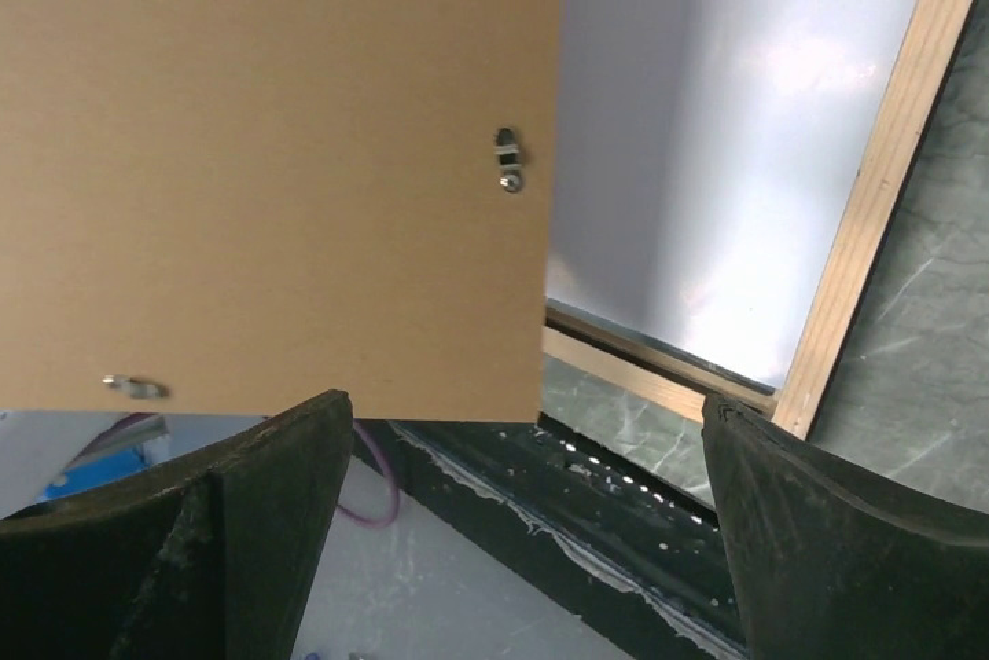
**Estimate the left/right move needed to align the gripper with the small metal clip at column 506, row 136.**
9 mm to the left.

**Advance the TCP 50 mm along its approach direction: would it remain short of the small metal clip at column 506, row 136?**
Yep.

